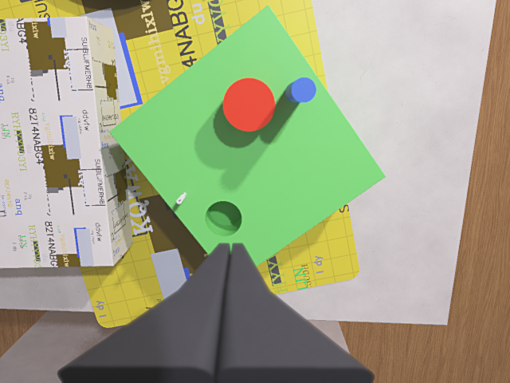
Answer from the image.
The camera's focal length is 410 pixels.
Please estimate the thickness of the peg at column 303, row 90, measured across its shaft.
1.6 centimeters
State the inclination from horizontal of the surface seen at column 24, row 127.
0 deg
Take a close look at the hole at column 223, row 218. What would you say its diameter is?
3.1 centimeters
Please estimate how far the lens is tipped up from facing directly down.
12 deg
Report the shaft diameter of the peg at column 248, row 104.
3.8 centimeters
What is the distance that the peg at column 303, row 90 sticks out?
6.3 centimeters
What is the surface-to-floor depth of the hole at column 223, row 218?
3.2 centimeters
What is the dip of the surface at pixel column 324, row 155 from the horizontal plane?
0 deg
